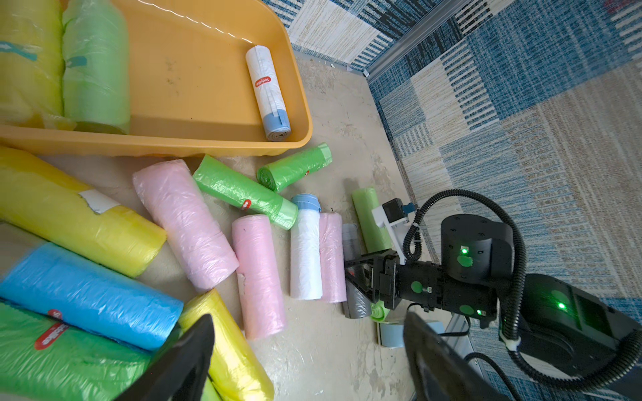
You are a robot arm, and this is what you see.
Question: how far away is point column 429, row 39 from the camera in this shot
Reply in plain English.
Answer: Point column 429, row 39 lies at roughly 594 mm from the camera.

Question: Which of point column 351, row 306 and point column 89, row 271 is the camera farther from? Reply in plain English.
Answer: Of point column 351, row 306 and point column 89, row 271, the one farther from the camera is point column 351, row 306.

Question: Assess if point column 457, row 271 is at a larger distance from the camera than point column 374, row 206. (yes/no)
Answer: no

Question: dist point column 271, row 261 to point column 89, row 271? Reply in plain English.
Answer: distance from point column 271, row 261 to point column 89, row 271 is roughly 162 mm

Question: Compute the depth of point column 271, row 261 in camera coordinates. Reply in plain English.
Answer: The depth at point column 271, row 261 is 275 mm.

Question: From point column 351, row 306, how far is point column 374, row 206? Reply in plain English.
Answer: Between point column 351, row 306 and point column 374, row 206, the distance is 179 mm.

Question: Can you tell how far point column 194, row 340 is from the camera? Reply in plain English.
Answer: The distance between the camera and point column 194, row 340 comes out to 78 mm.

